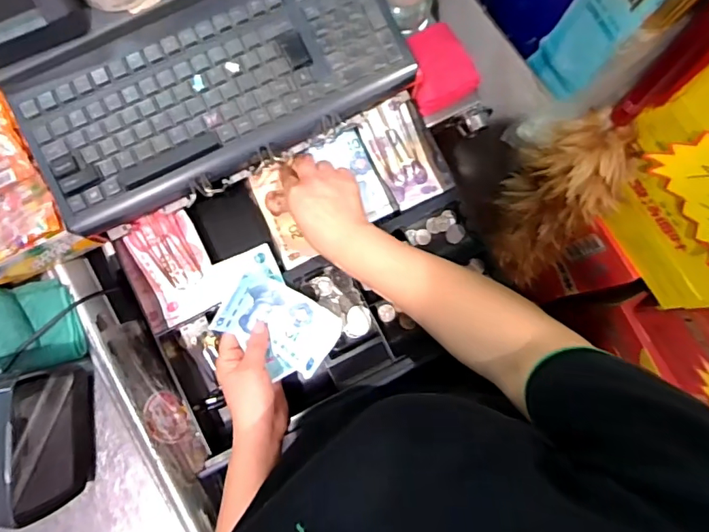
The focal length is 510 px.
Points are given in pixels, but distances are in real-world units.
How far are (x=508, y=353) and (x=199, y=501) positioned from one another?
0.415 m

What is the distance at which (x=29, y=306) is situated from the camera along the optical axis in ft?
1.996

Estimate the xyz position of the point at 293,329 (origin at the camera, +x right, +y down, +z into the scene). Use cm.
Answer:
(-6.5, 6.8, 53.8)

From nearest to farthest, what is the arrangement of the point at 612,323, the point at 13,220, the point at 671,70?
1. the point at 671,70
2. the point at 13,220
3. the point at 612,323

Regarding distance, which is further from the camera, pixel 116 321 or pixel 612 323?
pixel 612 323

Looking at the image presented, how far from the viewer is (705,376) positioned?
81.3 centimetres

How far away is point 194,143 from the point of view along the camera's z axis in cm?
51.3

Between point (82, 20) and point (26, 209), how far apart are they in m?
0.212

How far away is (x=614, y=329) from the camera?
0.999 m

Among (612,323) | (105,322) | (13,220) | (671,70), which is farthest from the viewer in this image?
(612,323)

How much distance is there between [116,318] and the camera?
0.648m

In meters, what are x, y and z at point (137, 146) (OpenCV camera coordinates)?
(-0.216, -0.119, 0.507)

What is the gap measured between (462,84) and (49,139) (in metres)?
0.461

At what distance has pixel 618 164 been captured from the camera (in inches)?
23.75

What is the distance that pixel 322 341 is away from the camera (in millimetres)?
521

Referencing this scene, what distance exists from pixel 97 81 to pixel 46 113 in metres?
0.059

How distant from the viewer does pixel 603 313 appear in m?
1.020

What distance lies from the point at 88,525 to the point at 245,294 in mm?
351

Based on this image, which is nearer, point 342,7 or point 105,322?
point 342,7

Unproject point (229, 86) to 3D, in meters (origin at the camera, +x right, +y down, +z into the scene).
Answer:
(-0.127, -0.183, 0.517)

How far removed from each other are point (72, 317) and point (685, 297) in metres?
0.809

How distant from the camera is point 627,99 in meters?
0.546
